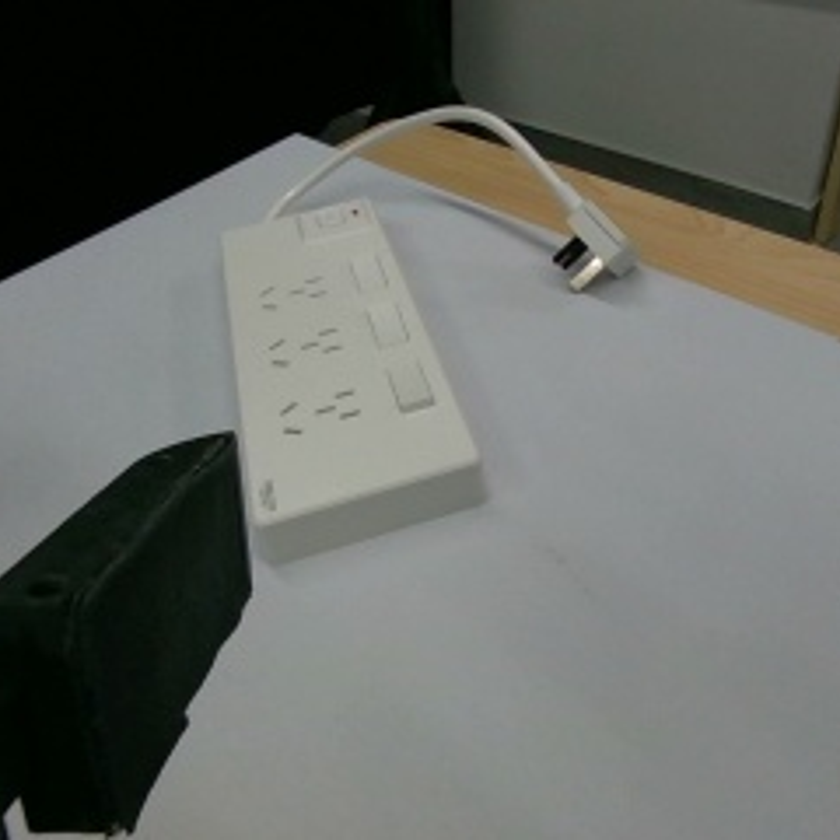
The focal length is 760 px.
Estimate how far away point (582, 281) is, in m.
0.383
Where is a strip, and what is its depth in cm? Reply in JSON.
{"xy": [344, 372], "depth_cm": 32.0}
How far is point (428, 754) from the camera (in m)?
0.229
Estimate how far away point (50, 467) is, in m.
0.331
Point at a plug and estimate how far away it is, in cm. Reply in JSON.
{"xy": [593, 257], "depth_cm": 38.6}
